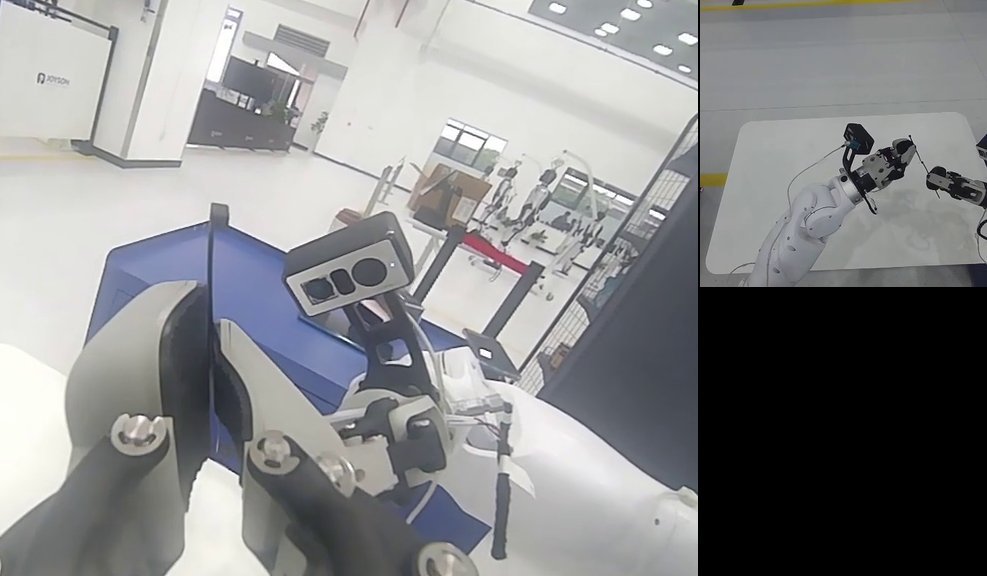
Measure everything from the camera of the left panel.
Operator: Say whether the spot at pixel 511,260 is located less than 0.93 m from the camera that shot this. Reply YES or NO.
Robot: NO
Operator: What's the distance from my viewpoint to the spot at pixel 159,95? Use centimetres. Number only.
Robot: 419.8
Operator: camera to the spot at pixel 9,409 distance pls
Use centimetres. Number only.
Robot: 47.9
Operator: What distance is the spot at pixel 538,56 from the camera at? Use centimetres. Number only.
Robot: 659.6
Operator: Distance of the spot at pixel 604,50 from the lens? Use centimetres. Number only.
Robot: 647.4
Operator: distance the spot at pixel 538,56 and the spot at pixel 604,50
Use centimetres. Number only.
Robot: 69.5
